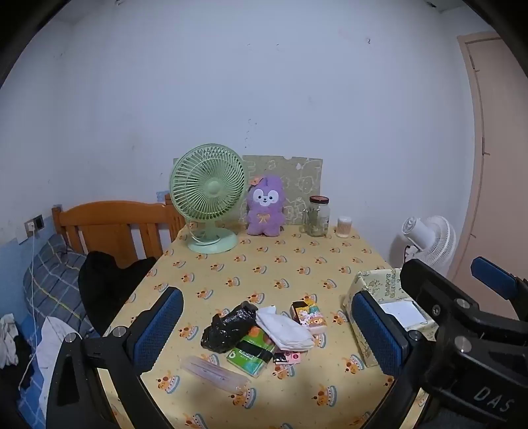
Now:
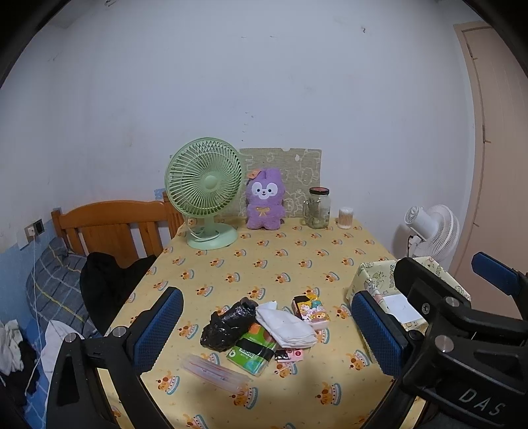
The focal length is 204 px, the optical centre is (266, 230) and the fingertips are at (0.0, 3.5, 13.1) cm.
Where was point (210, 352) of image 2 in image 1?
[210, 353]
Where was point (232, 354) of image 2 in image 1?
[232, 355]
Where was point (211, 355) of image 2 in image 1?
[210, 357]
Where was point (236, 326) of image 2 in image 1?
[236, 328]
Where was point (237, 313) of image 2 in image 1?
[238, 316]
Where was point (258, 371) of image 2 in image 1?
[256, 372]
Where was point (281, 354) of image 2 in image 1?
[279, 356]
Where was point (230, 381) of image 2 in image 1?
[230, 381]
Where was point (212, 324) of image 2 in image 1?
[213, 326]
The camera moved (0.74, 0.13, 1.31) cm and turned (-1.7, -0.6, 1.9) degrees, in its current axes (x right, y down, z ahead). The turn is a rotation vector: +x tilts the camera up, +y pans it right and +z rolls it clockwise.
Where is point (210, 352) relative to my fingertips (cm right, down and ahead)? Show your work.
Match in image 1: (210, 353)
Lens distortion: too large to triangulate
Depth by eye ≈ 28.0 cm
Right of the camera ≈ -9.1 cm
Down from the camera ≈ 19.8 cm
From the fingertips = (right, down, depth) − fingertips = (-9.1, 19.8, 28.0) − (0.0, 3.5, 13.1) = (-9.1, 16.3, 14.9) cm
Is that point where the fingertips would close? no
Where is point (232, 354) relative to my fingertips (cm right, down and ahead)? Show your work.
Match in image 1: (232, 355)
Lens distortion: too large to triangulate
Depth by eye ≈ 25.5 cm
Right of the camera ≈ -4.9 cm
Down from the camera ≈ 18.1 cm
From the fingertips = (right, down, depth) − fingertips = (-4.9, 18.1, 25.5) − (0.0, 3.5, 13.1) = (-4.9, 14.6, 12.4) cm
Is that point where the fingertips would close? no
